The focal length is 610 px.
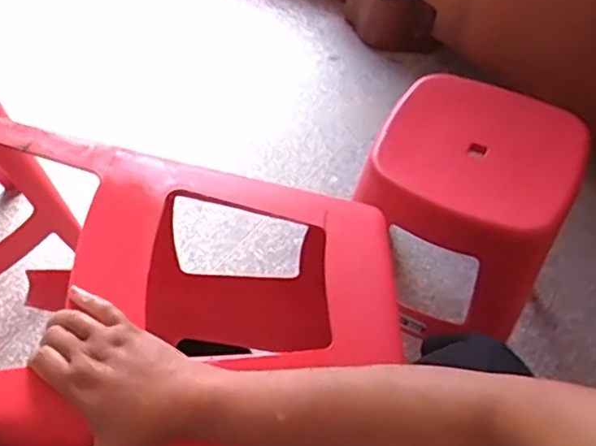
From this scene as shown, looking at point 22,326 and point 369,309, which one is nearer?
point 369,309

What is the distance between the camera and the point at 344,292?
578mm

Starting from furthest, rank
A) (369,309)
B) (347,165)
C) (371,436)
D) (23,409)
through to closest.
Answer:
(347,165)
(369,309)
(23,409)
(371,436)

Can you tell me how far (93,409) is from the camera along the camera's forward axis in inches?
17.50

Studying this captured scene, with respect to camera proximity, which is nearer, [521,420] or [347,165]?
[521,420]

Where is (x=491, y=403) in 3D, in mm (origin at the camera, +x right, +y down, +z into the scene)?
(107, 102, 355)

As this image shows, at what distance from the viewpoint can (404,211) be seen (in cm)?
92.6

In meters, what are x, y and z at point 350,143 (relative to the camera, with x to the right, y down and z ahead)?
(0.132, -0.206, 1.636)

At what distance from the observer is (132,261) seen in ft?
1.991

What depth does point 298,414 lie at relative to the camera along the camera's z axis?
1.322ft

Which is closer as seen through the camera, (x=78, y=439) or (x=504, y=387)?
(x=504, y=387)

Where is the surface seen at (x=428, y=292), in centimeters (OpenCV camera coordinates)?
(27.6, 15.3, 135.3)

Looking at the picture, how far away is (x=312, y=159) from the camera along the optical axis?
1.602 m

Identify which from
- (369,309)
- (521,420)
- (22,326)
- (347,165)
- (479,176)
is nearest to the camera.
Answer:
(521,420)

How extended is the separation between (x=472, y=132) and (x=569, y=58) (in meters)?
0.290

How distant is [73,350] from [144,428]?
0.086 meters

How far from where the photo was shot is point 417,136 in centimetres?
96.2

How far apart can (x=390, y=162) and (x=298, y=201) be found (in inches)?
13.06

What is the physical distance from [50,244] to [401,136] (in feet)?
2.798

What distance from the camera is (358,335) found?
547 mm

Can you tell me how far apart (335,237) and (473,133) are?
0.449 meters

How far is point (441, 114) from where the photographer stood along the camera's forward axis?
0.976 m

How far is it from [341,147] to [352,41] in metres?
0.469
